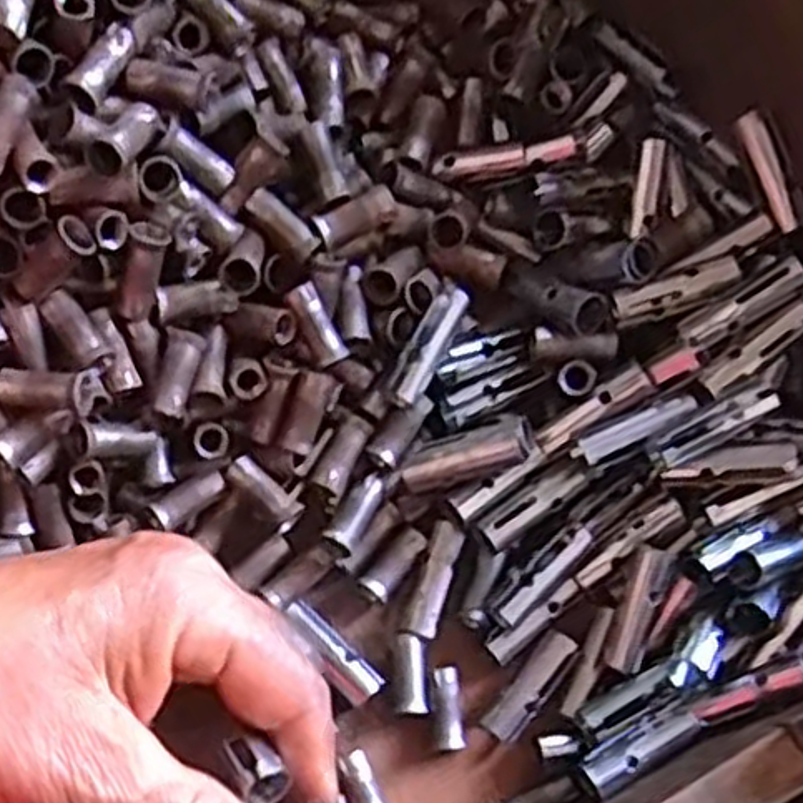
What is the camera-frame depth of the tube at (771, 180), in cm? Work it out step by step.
Edges: (745, 113), (796, 230)
True size across the line of sight ≈ 3.8 cm
Apparent size = √((796 − 745)² + (230 − 113)²) = 128 px
Focal length ≈ 1120 px
Distance from the camera = focal length × true size / apparent size = 1120 × 3.8 / 128 = 33.2 cm
